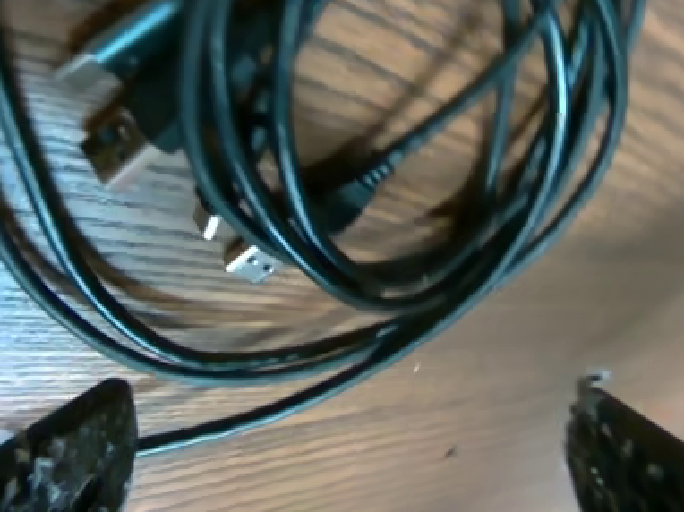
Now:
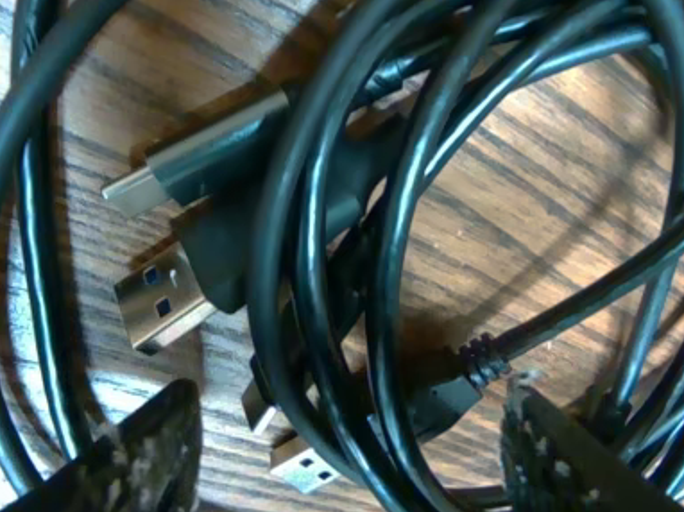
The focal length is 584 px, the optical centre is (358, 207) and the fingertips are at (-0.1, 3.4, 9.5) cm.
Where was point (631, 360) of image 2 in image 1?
[491, 156]
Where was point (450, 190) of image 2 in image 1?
[331, 39]
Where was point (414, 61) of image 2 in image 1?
out of view
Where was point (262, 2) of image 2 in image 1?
out of view
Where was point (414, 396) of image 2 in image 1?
[324, 199]
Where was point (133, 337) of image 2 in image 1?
[103, 183]
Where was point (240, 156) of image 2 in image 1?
[158, 35]
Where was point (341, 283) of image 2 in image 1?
[250, 126]
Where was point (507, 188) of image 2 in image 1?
[377, 32]
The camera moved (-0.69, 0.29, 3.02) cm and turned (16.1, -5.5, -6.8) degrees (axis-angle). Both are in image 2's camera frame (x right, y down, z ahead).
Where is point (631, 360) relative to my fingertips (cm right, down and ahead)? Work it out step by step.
Match in image 1: (491, 156)
Lens distortion: small
With the camera's turn undone = (491, 156) rotated by (-16.1, 5.5, 6.8) degrees = (550, 343)
Shift in x = 550 − 631 = -81 px
Pixels from centre = 550 − 358 = 192 px
Depth = (focal length × move right − pixels from centre × move ahead) ÷ shift = (584 × (-0.69) − 192 × 3.02) ÷ (-81) = (-402.96 − 579.84) ÷ (-81) = -982.8 ÷ (-81) = 12.1 cm
Right of the camera = (x − centre x) × depth ÷ focal length = (631 − 358) × 12.1 ÷ 584 = 5.7 cm
Down from the camera = (y − centre y) × depth ÷ focal length = (360 − 207) × 12.1 ÷ 584 = 3.2 cm
Offset = (right, down, depth) − fingertips = (5.7, 3.2, 12.1) − (-0.1, 3.4, 9.5) = (5.8, -0.2, 2.6) cm
Between the fingers? no
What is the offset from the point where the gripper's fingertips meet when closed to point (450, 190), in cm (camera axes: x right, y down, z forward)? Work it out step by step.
Match in image 1: (331, 39)
Lens distortion: small
With the camera's turn undone = (331, 39) rotated by (-16.1, 5.5, 6.8) degrees = (397, 209)
Shift in x = 397 − 450 = -53 px
Pixels from centre = 397 − 358 = 39 px
Depth = (focal length × move right − pixels from centre × move ahead) ÷ shift = (584 × (-0.69) − 39 × 3.02) ÷ (-53) = (-402.96 − 117.78) ÷ (-53) = -520.74 ÷ (-53) = 9.8 cm
Right of the camera = (x − centre x) × depth ÷ focal length = (450 − 358) × 9.8 ÷ 584 = 1.5 cm
Down from the camera = (y − centre y) × depth ÷ focal length = (190 − 207) × 9.8 ÷ 584 = -0.3 cm
Offset = (right, down, depth) − fingertips = (1.5, -0.3, 9.8) − (-0.1, 3.4, 9.5) = (1.6, -3.7, 0.3) cm
Between the fingers? no
